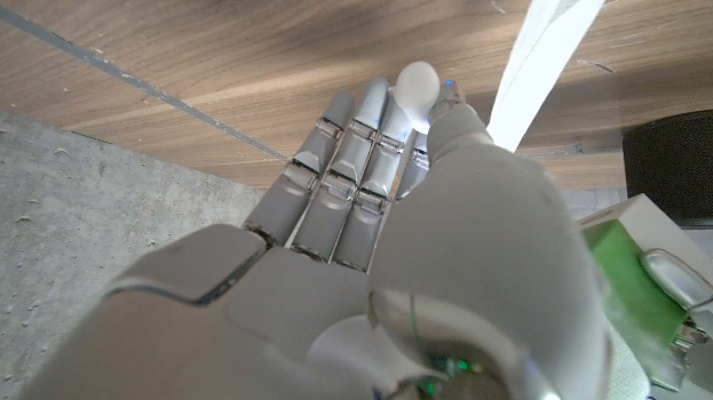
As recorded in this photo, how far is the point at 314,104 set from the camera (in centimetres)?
26.0

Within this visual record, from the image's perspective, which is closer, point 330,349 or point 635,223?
point 330,349

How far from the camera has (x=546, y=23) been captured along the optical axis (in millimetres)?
156

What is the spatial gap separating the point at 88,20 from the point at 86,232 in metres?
0.327

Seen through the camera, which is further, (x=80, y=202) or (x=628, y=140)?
(x=80, y=202)

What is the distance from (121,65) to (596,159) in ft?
1.869

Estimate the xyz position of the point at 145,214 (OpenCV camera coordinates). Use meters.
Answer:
(-0.358, 0.023, 0.441)

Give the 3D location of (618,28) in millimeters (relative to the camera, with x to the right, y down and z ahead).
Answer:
(163, -99, 158)

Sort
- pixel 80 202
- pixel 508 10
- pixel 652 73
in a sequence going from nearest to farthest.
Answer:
pixel 508 10
pixel 652 73
pixel 80 202

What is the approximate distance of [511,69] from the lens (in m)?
0.196

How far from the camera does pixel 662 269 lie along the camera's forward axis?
0.146 m

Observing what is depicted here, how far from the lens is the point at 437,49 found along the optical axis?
182mm

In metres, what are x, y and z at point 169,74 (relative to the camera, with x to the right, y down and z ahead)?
(-0.160, -0.099, 0.225)

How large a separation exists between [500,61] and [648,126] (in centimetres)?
21.5

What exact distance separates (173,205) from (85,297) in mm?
172

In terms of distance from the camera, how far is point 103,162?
39.1 cm

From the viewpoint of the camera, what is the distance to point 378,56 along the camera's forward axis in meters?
0.191

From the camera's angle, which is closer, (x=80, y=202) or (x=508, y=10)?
(x=508, y=10)

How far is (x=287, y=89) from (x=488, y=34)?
165 millimetres

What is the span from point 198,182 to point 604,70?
0.617 m

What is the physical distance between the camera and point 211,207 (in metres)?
0.553

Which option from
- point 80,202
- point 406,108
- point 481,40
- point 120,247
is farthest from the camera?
point 120,247

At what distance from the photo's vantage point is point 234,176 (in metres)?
0.557
